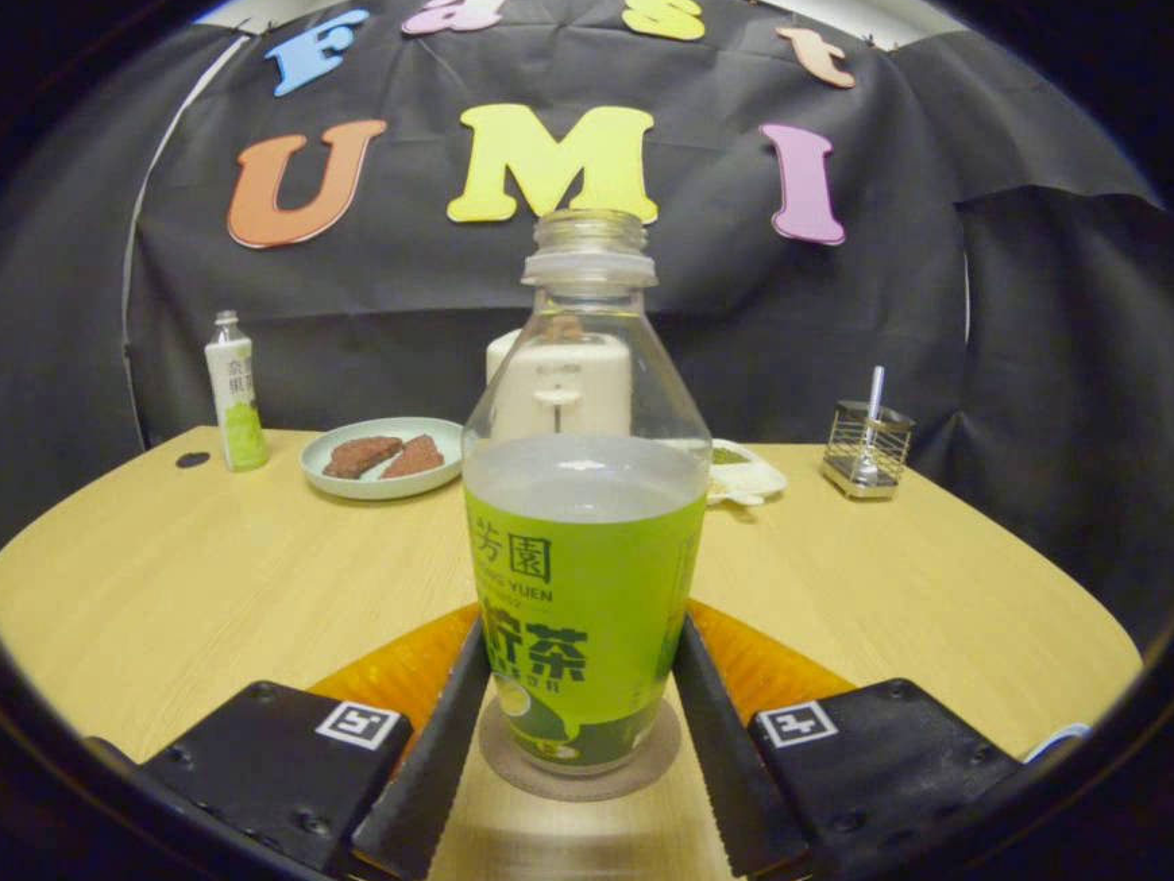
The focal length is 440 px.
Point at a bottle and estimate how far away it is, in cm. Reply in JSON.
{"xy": [583, 439], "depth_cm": 9.2}
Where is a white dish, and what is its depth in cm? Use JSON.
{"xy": [752, 479], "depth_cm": 41.3}
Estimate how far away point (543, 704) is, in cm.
10.2
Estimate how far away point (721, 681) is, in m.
0.09
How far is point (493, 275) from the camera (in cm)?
60.4
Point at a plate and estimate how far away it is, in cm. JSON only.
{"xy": [367, 486], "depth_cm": 35.6}
